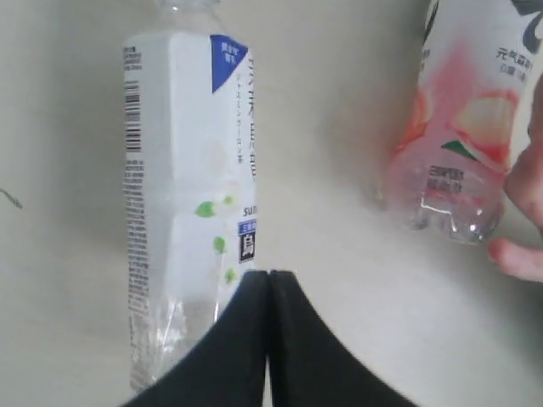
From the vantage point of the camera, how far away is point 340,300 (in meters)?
0.292

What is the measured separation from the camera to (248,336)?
3.30 inches

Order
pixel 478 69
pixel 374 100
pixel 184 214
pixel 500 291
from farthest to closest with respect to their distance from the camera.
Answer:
1. pixel 500 291
2. pixel 374 100
3. pixel 478 69
4. pixel 184 214

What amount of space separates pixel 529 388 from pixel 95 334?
330 mm

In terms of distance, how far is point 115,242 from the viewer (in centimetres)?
24.1

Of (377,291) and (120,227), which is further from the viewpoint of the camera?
(377,291)

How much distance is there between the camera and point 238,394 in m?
0.065

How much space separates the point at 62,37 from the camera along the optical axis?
0.723 feet

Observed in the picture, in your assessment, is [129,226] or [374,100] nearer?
[129,226]

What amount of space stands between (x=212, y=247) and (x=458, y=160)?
13.9 centimetres

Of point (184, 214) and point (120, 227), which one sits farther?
point (120, 227)

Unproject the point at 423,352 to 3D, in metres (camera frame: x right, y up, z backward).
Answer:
(0.108, -0.106, -0.319)

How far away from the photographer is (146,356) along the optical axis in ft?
0.661

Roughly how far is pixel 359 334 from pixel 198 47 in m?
0.213

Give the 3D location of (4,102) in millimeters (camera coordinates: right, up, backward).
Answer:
(-132, 50, -216)

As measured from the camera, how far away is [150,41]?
183 mm

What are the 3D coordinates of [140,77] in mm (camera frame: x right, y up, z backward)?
(-56, 54, -187)

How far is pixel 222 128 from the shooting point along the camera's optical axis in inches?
7.62

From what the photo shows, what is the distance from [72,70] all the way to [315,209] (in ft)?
0.519

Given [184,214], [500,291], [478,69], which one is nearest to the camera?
[184,214]

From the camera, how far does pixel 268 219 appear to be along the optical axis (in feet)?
0.883

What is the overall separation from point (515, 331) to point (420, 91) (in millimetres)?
210

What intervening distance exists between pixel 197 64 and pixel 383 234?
0.174 metres
